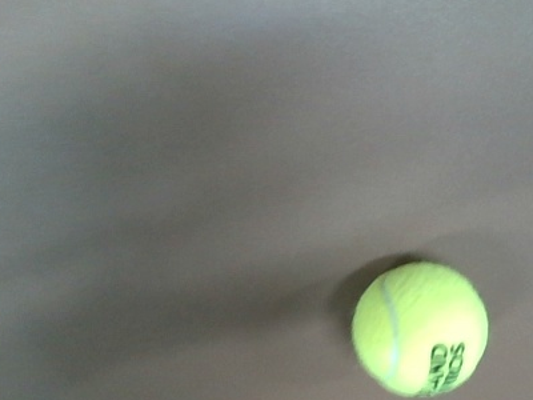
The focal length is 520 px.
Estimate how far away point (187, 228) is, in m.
0.270
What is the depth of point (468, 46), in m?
0.243
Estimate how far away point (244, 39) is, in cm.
23.3
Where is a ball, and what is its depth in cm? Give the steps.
Pixel: (420, 328)
Edge pixels: (351, 329), (488, 329)
Span in the image = 488 - 351 = 137 px
True span ≈ 6.9 cm
Distance from the camera = focal length × true span / span in the image = 520 × 6.9 / 137 = 26.2 cm
